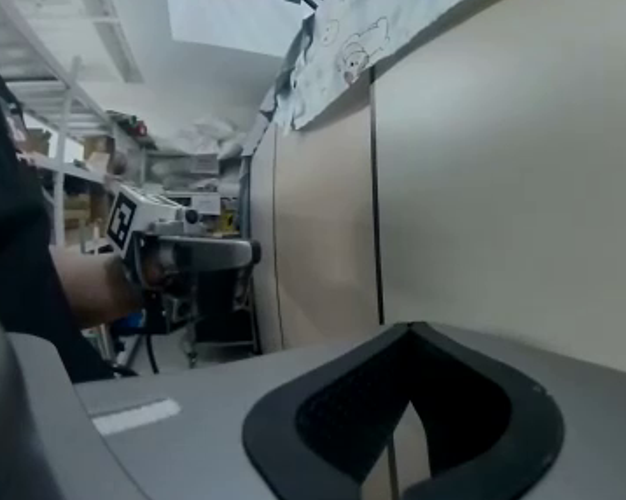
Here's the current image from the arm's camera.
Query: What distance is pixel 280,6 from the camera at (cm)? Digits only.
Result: 186.1
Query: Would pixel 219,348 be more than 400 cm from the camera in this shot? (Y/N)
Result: N
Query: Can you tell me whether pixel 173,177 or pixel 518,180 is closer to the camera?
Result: pixel 518,180
